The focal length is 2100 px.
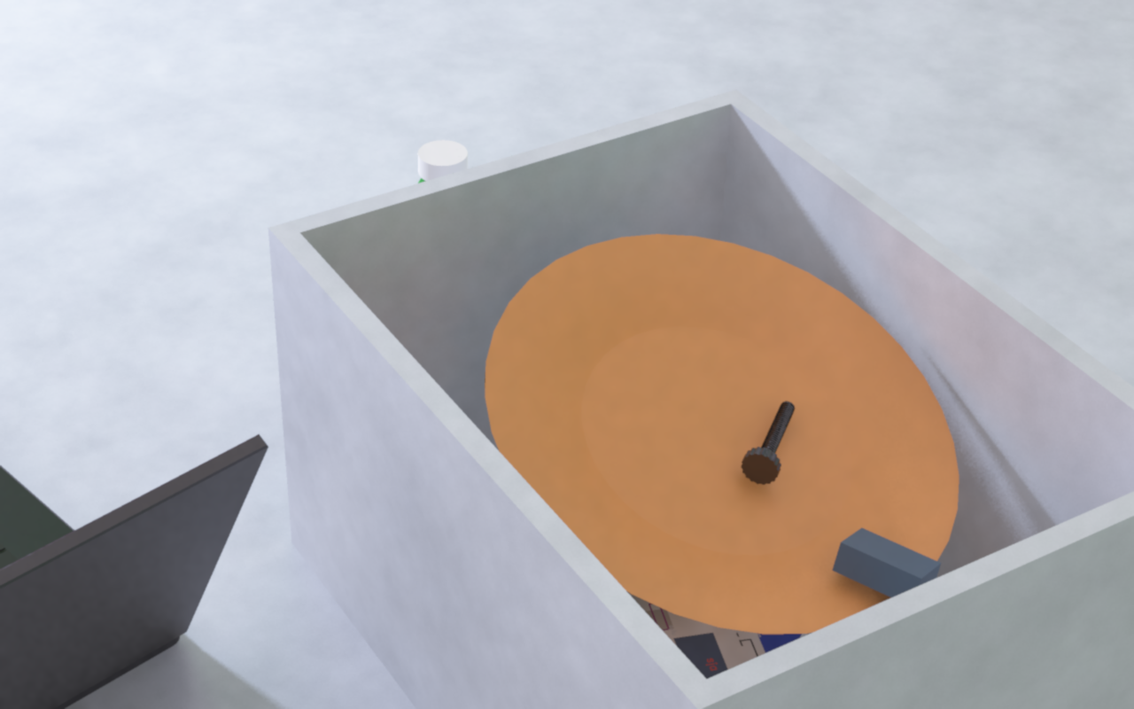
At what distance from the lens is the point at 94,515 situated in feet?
4.094

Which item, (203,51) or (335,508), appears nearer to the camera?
(335,508)

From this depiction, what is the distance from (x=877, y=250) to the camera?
1134mm

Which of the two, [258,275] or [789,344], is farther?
[258,275]

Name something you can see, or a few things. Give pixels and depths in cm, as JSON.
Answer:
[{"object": "bolt", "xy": [765, 456], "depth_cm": 103.7}]

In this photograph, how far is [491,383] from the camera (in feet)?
3.371

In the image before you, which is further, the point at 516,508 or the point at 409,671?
the point at 409,671

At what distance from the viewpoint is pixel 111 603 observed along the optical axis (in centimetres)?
103.1

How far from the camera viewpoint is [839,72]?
170.4 cm

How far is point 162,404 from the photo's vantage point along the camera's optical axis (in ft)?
4.379

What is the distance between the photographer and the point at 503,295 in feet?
3.940

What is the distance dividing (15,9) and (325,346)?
81.1cm

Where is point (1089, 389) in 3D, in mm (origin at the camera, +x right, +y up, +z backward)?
(253, -17, -1016)

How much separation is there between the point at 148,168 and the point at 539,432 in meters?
0.640

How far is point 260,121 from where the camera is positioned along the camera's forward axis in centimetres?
162.0

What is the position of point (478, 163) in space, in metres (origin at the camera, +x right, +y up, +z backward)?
(-0.066, 0.143, -1.578)

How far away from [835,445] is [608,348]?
0.127 m

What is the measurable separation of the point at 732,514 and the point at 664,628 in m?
0.126
